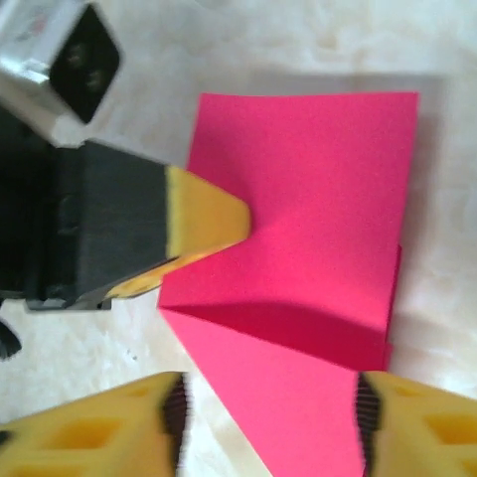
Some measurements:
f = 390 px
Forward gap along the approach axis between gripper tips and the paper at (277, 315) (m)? 0.061
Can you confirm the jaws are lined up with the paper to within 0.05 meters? yes
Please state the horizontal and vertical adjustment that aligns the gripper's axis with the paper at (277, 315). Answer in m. 0.003 right / 0.023 down
